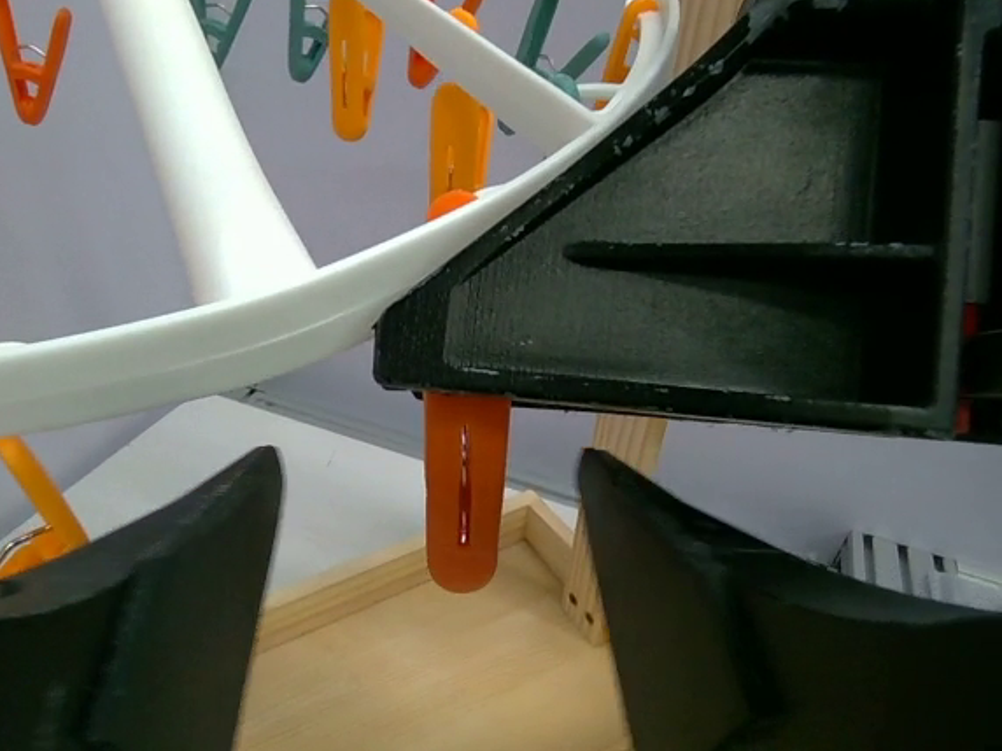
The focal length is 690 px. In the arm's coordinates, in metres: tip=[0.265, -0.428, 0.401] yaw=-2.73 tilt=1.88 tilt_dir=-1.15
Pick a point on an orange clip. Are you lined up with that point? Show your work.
Orange clip: at (354, 27)
Where the gripper would land if lowered straight down: (435, 471)
Offset right in the picture ≈ -0.037 m
Offset up in the picture ≈ 0.192 m
Picture right, in the arm's axes = (cos(yaw), sin(yaw)) = (cos(-2.73), sin(-2.73)) = (-0.916, -0.400)
Picture up, in the arm's axes = (-sin(yaw), cos(yaw)) = (0.400, -0.916)
Move = offset right × picture right + offset up × picture up = -0.037 × (-0.916, -0.400) + 0.192 × (0.400, -0.916) = (0.111, -0.161) m
Target = tip + move = (0.265, -0.428) + (0.111, -0.161) = (0.376, -0.589) m
Distance to move = √(0.111² + (-0.161)²) = 0.196 m
Lined up (within 0.02 m)? 0.196 ≥ 0.02, so no
